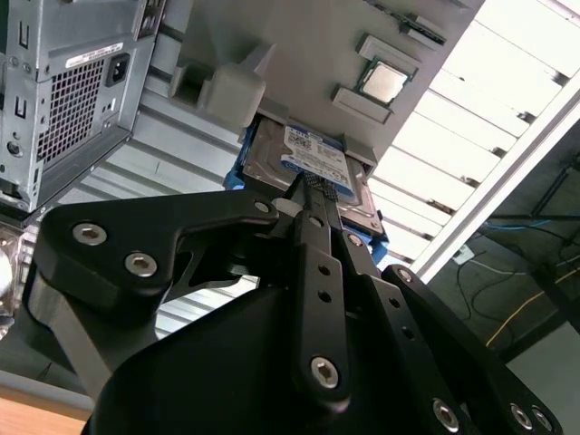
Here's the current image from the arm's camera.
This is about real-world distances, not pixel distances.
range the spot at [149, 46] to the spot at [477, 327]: 179.6 centimetres
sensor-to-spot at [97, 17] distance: 20.7 centimetres
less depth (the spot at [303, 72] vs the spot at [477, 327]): The spot at [303, 72]
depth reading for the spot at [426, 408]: 6.4 centimetres
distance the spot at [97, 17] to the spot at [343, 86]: 20.3 centimetres
